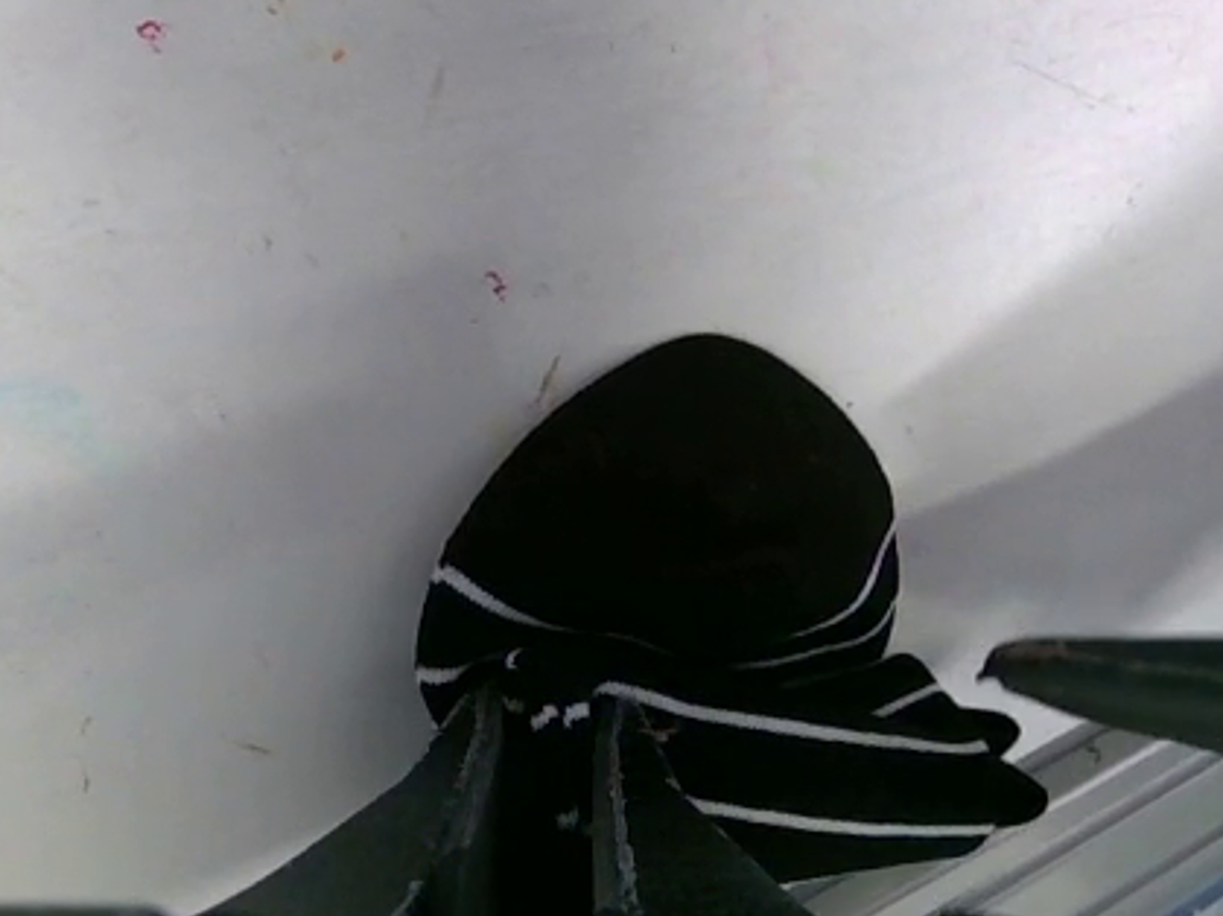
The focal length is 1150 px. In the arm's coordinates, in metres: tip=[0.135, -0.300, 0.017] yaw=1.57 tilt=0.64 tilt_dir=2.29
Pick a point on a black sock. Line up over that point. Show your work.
Black sock: at (684, 535)
Spot straight below the gripper: (560, 720)
Error right in the image ≈ 0.022 m
Error up in the image ≈ 0.020 m
Image right, in the arm's axes = (cos(yaw), sin(yaw)) = (cos(1.57), sin(1.57)) = (0.001, 1.000)
Image up, in the arm's axes = (-sin(yaw), cos(yaw)) = (-1.000, 0.001)
Move = error right × image right + error up × image up = 0.022 × (0.001, 1.000) + 0.020 × (-1.000, 0.001) = (-0.020, 0.022) m
Target = tip + move = (0.135, -0.300) + (-0.020, 0.022) = (0.115, -0.278) m
Distance to move = √((-0.020)² + 0.022²) = 0.030 m
Already lined up (within 0.02 m)? 0.030 ≥ 0.02, so no
